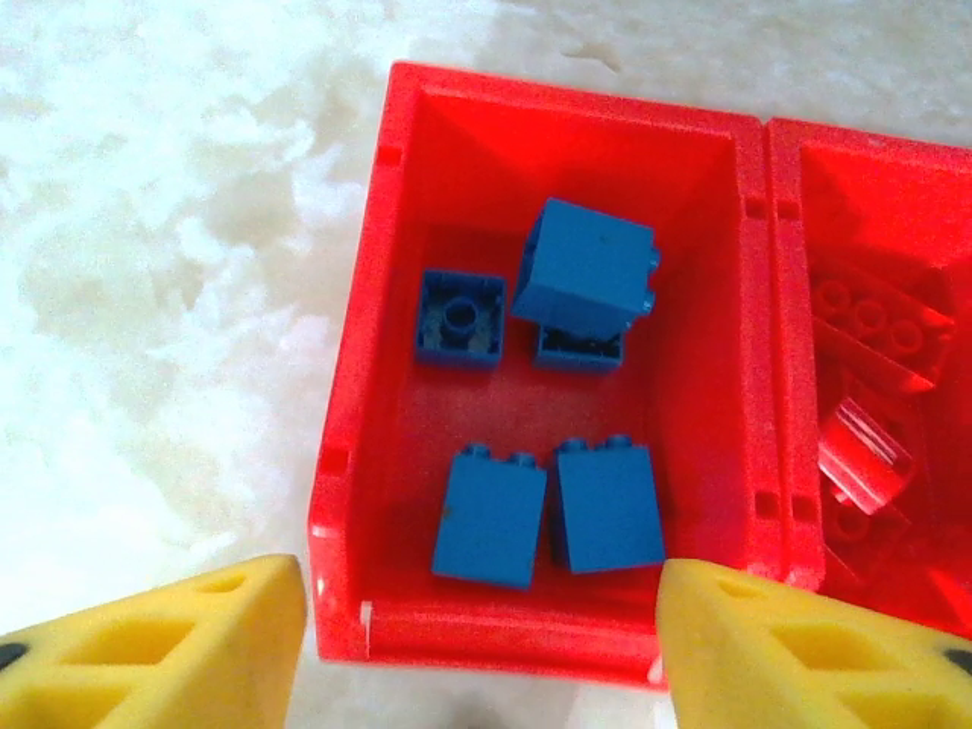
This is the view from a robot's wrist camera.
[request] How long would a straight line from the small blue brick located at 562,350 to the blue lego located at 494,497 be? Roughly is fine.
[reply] About 64 millimeters
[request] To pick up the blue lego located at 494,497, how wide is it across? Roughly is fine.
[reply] About 31 millimeters
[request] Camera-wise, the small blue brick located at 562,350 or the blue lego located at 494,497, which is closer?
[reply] The blue lego
